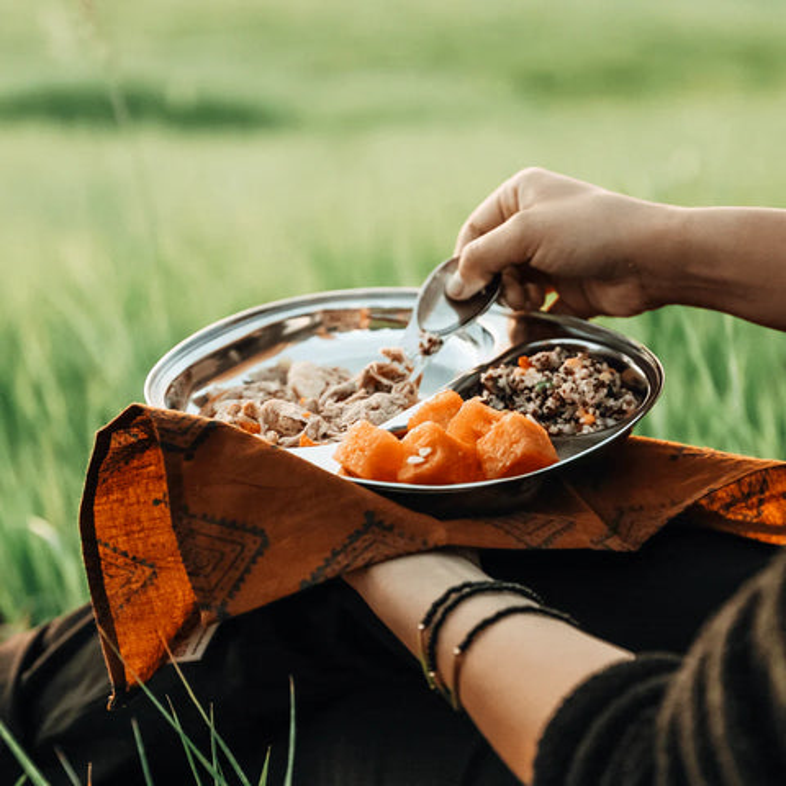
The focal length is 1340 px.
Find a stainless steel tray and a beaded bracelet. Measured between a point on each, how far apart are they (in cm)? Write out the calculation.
Stainless steel tray: pixel (380, 328), depth: about 81.0 cm
Beaded bracelet: pixel (487, 626), depth: about 52.9 cm
Gap across the image: about 13.9 cm
Depth gap = 81.0 - 52.9 = 28.1 cm
Total distance = sqrt(gap across the image^2 + depth gap^2) = sqrt(13.9^2 + 28.1^2) = 31.3 cm
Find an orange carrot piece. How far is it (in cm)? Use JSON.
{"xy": [514, 447], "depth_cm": 59.8}
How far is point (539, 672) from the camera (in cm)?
50.9
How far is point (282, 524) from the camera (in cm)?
58.2
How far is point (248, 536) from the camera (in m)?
0.581
